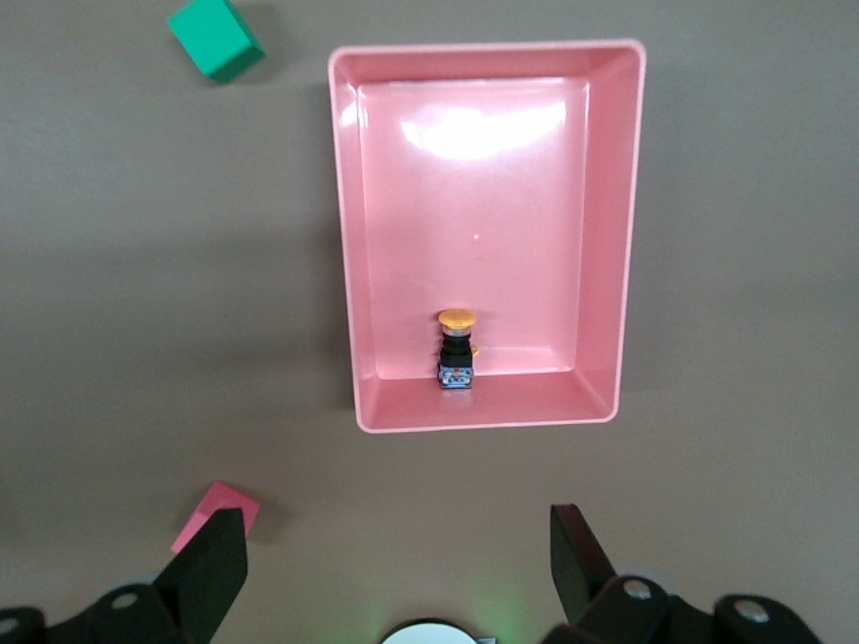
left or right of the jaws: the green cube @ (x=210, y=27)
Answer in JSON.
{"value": "left"}
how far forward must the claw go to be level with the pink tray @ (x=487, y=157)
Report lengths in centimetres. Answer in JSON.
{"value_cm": 35.9}
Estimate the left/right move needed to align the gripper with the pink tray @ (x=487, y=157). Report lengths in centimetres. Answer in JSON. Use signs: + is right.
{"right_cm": 6.8}
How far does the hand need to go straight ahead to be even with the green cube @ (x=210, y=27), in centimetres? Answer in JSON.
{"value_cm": 28.8}
